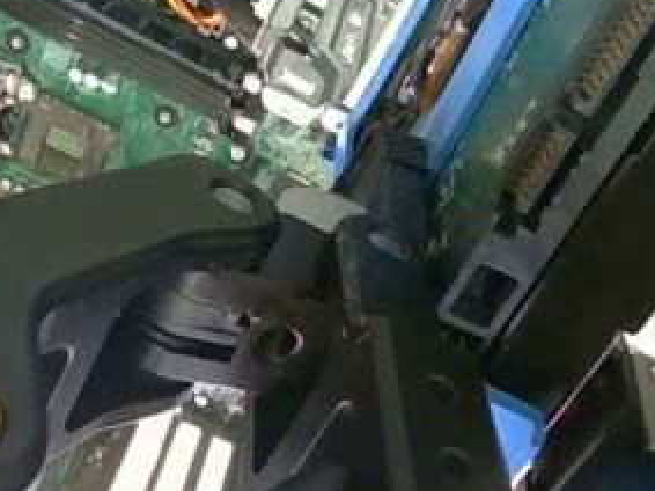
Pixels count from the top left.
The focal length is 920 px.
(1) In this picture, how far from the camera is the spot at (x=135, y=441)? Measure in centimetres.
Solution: 52.9cm
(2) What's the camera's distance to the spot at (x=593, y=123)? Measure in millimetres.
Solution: 112mm
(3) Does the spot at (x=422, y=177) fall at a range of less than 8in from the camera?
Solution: yes
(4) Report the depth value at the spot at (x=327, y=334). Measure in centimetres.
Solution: 10.9cm
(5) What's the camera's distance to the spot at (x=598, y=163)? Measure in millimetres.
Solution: 114mm
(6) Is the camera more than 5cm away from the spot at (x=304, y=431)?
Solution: yes
